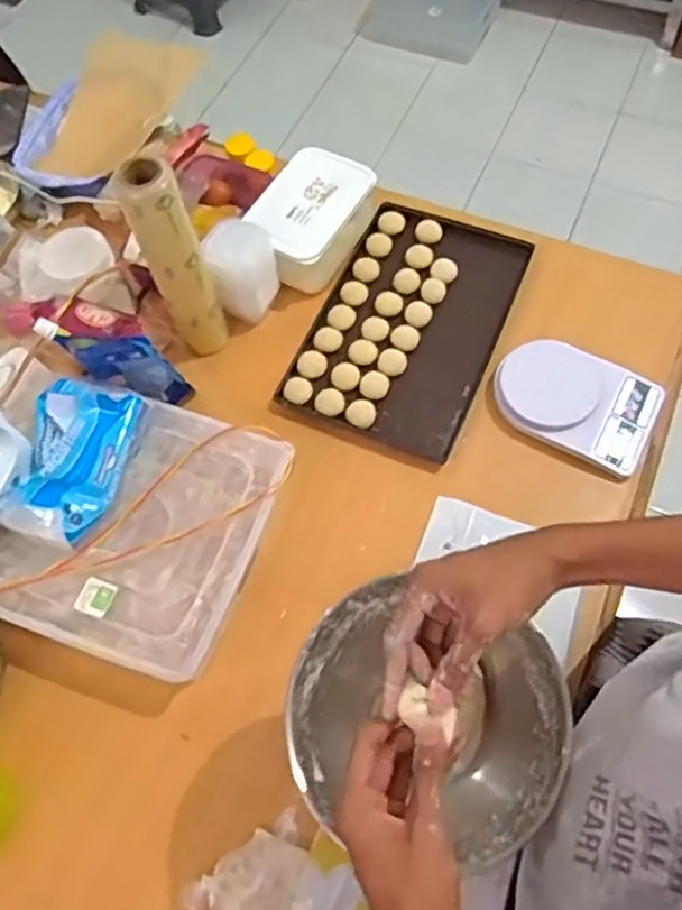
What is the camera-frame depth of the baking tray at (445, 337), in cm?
103.5
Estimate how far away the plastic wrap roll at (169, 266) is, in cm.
91.9
